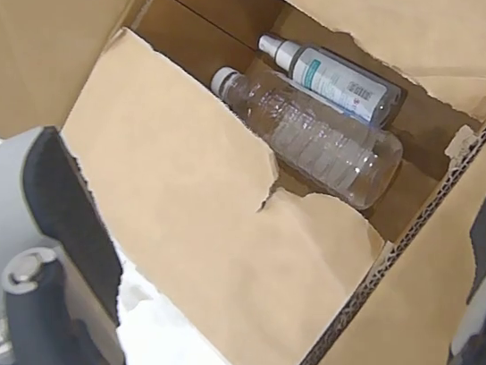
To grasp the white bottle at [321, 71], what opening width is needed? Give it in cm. approx. 3.8 centimetres
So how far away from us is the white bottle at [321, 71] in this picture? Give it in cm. approx. 36.7 centimetres
